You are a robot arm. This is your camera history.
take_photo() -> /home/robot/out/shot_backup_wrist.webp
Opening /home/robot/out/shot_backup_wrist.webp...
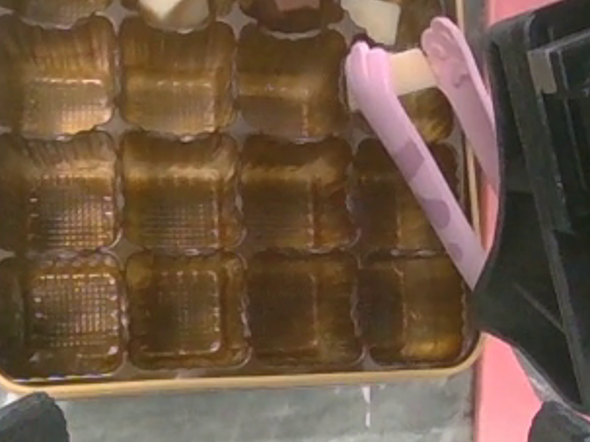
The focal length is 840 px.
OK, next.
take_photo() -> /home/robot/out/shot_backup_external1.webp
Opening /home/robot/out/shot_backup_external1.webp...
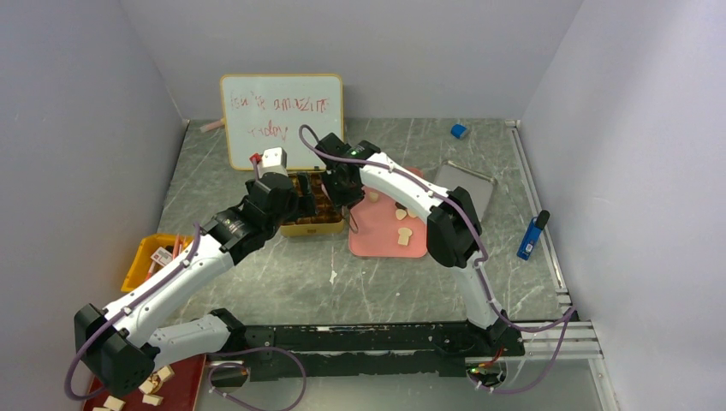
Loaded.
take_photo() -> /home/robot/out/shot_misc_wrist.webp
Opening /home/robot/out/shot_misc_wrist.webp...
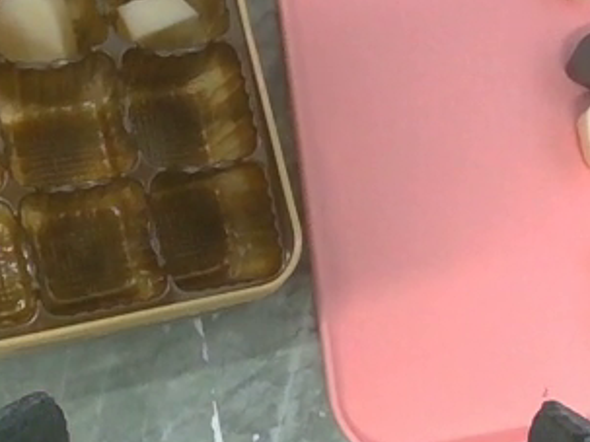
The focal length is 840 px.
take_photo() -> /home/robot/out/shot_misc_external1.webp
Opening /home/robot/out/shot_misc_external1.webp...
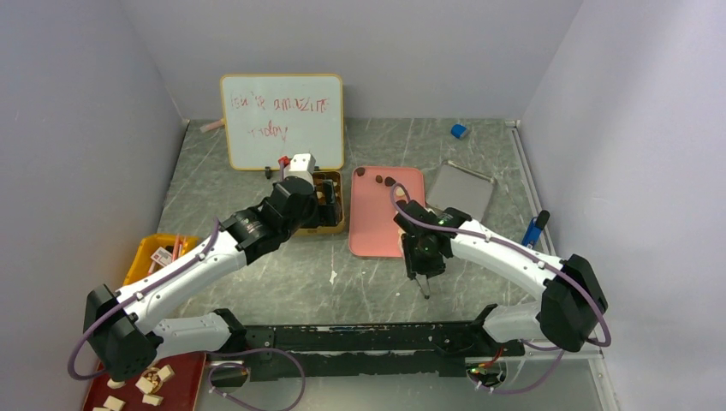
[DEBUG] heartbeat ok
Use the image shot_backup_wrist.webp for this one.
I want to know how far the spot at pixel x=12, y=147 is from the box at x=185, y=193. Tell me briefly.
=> My estimate is 70 mm.
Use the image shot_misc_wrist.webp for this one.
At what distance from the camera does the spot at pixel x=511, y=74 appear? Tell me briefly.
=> Around 389 mm.
